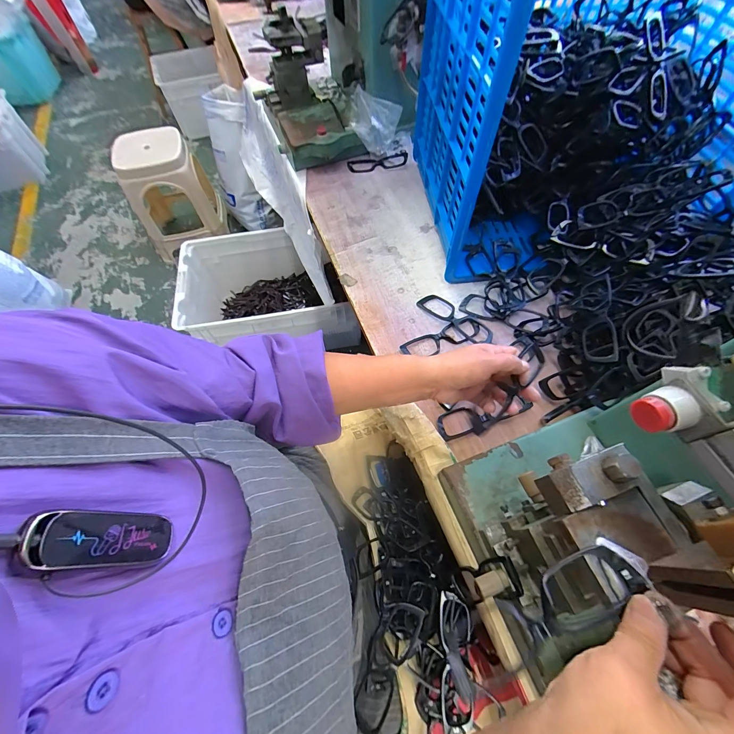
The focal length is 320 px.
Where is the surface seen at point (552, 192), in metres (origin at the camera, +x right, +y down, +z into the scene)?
(0.338, -0.316, 0.590)

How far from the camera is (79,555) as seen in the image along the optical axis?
15.0 cm

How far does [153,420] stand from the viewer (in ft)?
0.667

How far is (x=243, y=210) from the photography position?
1.604m

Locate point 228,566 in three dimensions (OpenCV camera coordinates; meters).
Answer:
(-0.088, 0.128, 0.208)

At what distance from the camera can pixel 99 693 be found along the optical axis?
0.140 metres

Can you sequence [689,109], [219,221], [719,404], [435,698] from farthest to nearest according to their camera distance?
[219,221] → [689,109] → [435,698] → [719,404]

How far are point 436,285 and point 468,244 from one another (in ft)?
0.338

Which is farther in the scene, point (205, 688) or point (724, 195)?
point (724, 195)

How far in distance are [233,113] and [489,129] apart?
4.272ft

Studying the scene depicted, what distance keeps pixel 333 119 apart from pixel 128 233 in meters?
1.519

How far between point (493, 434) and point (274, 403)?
1.004 ft

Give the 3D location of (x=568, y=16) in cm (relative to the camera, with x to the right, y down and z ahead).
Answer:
(35.7, -62.0, 57.5)

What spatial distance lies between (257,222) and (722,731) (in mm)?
1904

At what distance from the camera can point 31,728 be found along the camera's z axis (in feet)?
0.395

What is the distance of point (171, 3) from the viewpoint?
1.682m

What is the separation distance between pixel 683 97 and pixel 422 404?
63.1 cm

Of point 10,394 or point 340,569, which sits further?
point 340,569

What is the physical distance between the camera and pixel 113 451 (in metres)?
0.180

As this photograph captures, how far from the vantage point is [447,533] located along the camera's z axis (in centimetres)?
41.0

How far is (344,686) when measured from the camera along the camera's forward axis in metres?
0.220

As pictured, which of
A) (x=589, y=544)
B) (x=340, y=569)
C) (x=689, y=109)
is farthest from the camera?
(x=689, y=109)

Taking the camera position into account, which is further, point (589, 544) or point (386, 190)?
point (386, 190)
